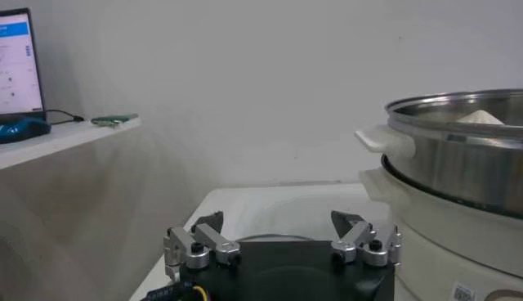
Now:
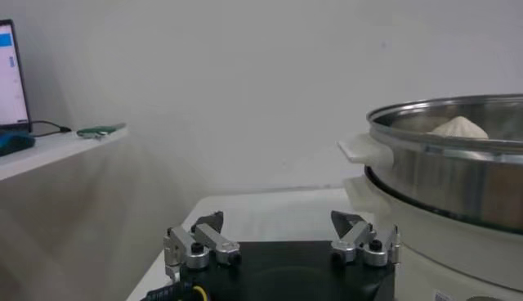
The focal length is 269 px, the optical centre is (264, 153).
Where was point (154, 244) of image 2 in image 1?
[162, 235]
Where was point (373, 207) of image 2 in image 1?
[392, 198]
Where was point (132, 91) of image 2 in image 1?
[145, 81]
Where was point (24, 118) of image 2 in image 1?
[39, 106]
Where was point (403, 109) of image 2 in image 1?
[422, 102]
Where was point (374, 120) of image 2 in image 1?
[394, 110]
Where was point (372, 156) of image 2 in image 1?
[392, 145]
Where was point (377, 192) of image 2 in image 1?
[394, 183]
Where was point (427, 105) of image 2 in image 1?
[447, 98]
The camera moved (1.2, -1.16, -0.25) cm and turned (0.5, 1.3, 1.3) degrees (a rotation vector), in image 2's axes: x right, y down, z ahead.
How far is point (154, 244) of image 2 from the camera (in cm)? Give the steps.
In image 1: (162, 235)
Lens distortion: small
Without the rotation = (162, 235) rotated by (-0.5, -1.3, -1.3) degrees = (157, 241)
Disparity in x = 157 - 154 = 3 px, too small to triangulate
Depth ≈ 79.2 cm
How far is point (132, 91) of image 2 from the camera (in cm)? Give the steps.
In image 1: (145, 81)
Lens distortion: small
Without the rotation = (145, 81) rotated by (-0.5, -1.3, -1.3) degrees = (136, 86)
Disparity in y = 86 - 91 = -5 px, too small to triangulate
Depth ≈ 66.9 cm
